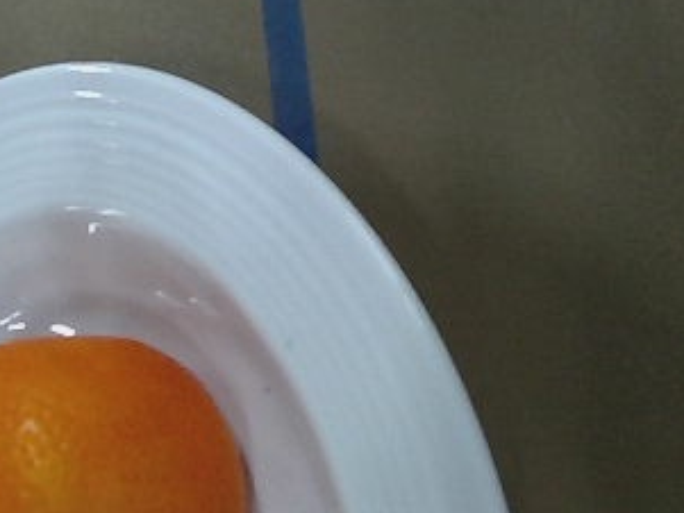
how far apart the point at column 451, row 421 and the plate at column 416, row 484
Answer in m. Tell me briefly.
Around 0.012 m, point to point.
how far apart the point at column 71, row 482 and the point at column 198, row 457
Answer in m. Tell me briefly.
Around 0.027 m, point to point.
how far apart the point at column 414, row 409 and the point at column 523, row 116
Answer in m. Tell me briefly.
Around 0.061 m, point to point.
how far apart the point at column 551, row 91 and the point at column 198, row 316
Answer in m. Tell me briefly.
Around 0.082 m, point to point.
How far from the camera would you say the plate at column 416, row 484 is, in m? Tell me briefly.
That's 0.163 m.
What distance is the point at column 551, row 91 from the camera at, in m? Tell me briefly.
Somewhere near 0.190 m.
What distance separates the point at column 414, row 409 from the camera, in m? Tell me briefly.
It's roughly 0.163 m from the lens.
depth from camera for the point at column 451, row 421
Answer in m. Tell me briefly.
About 0.159 m from the camera.
